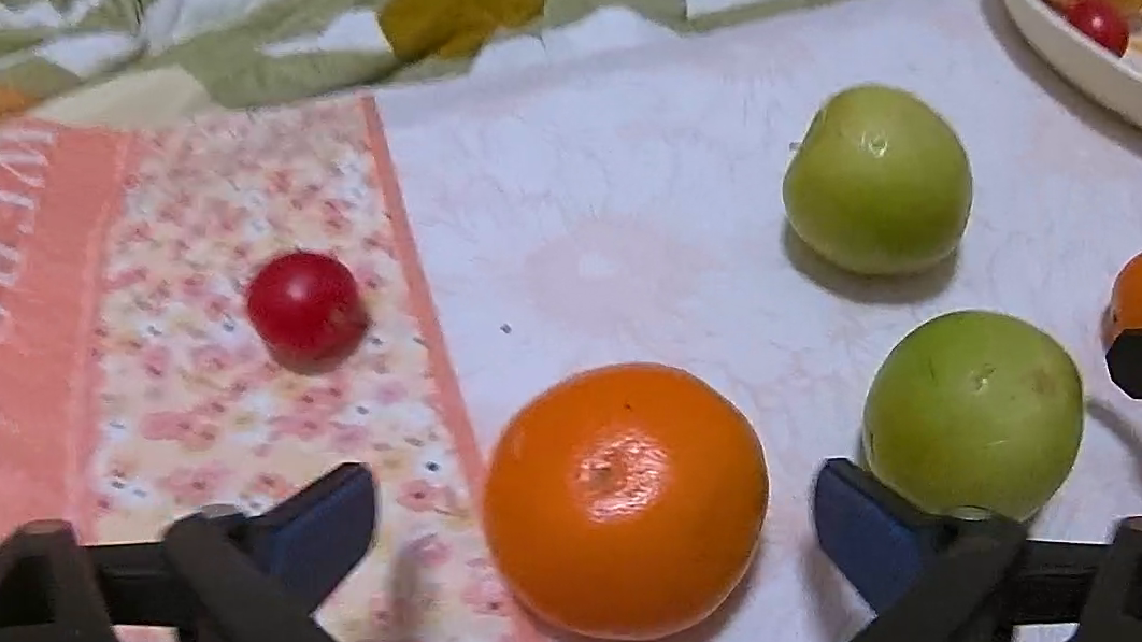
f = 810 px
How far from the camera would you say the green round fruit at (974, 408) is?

15.2cm

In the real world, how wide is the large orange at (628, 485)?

5.6cm

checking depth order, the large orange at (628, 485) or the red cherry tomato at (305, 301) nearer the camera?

the large orange

